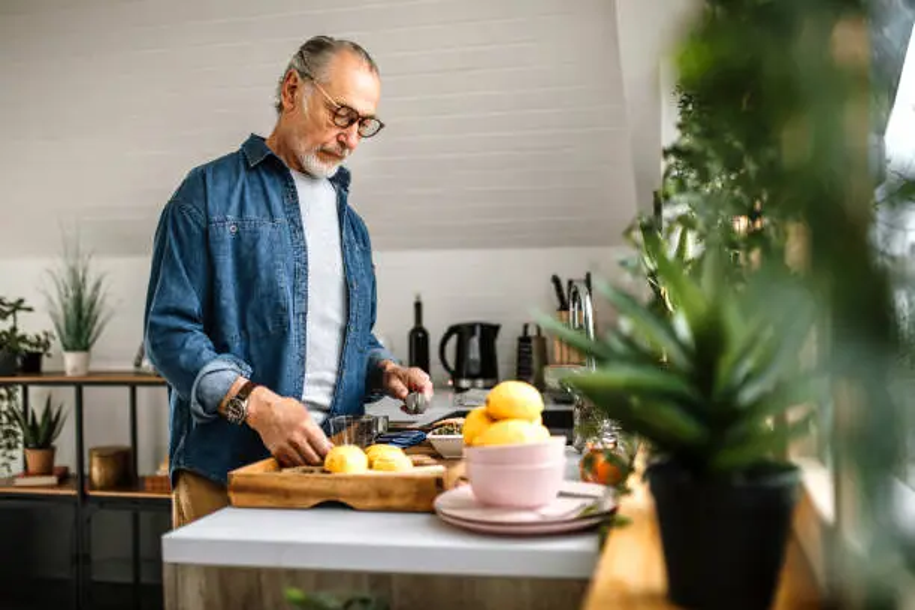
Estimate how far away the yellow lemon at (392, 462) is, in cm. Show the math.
Endpoints: (371, 465), (412, 461)
Physical size ≈ 6.8 cm
Apparent size = sqrt((412 - 371)^2 + (465 - 461)^2) = 41 px
Focal length ≈ 970 px
Distance = focal length * physical size / apparent size = 970 * 6.8 / 41 = 160.9 cm
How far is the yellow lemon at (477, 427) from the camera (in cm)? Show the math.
Endpoints: (487, 411), (463, 439)
Physical size ≈ 5.5 cm
Apparent size = sqrt((487 - 463)^2 + (439 - 411)^2) = 37 px
Distance = focal length * physical size / apparent size = 970 * 5.5 / 37 = 144.2 cm
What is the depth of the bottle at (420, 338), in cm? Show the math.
Endpoints: (419, 294), (419, 368)
Physical size ≈ 35.2 cm
Apparent size = 368 - 294 = 74 px
Distance = focal length * physical size / apparent size = 970 * 35.2 / 74 = 461.4 cm
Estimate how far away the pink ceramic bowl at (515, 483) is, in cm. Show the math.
Endpoints: (468, 482), (563, 477)
Physical size ≈ 13.0 cm
Apparent size = sqrt((563 - 468)^2 + (482 - 477)^2) = 95 px
Distance = focal length * physical size / apparent size = 970 * 13.0 / 95 = 132.7 cm
